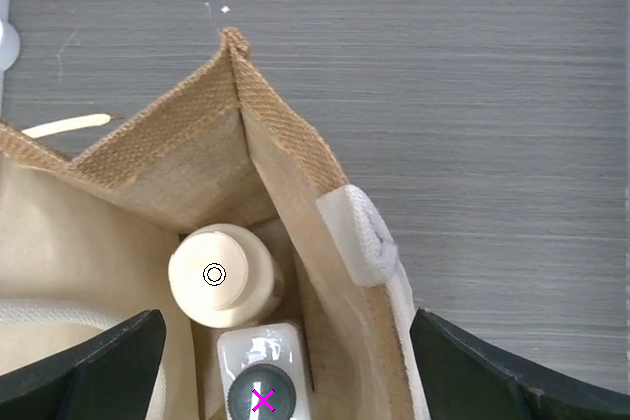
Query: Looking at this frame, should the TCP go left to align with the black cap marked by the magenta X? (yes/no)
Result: yes
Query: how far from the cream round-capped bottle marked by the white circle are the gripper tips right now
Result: 108 mm
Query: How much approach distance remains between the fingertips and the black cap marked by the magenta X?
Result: 6 mm
